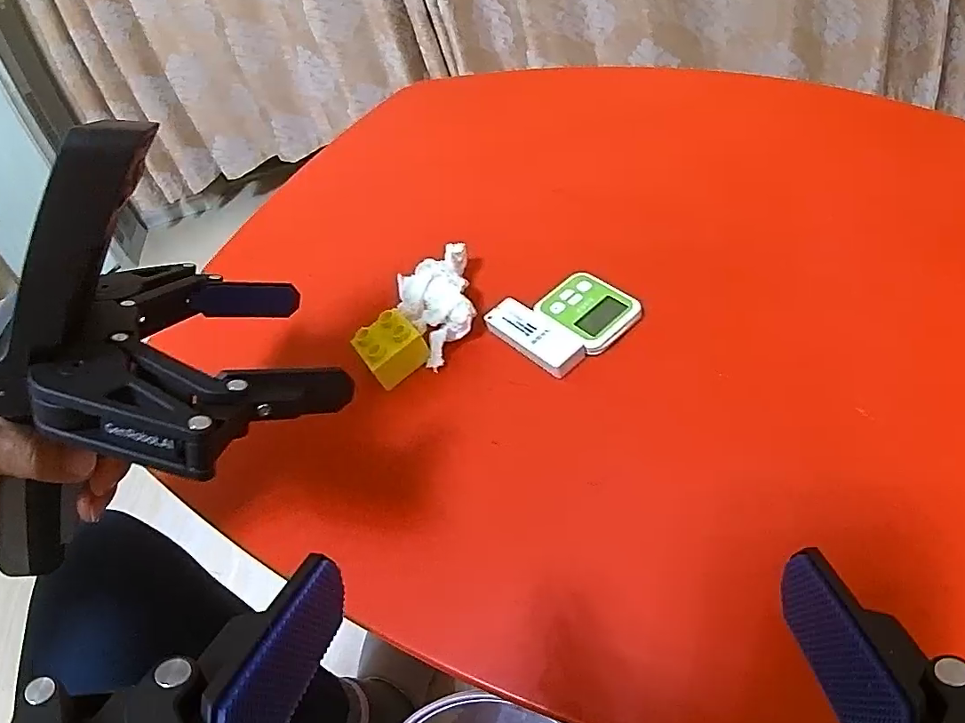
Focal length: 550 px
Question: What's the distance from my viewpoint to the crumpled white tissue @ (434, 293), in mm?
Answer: 291 mm

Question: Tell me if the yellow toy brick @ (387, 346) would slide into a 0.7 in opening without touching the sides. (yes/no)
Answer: No

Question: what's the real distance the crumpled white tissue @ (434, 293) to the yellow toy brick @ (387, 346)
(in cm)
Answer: 4 cm

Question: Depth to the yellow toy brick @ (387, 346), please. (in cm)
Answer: 27 cm

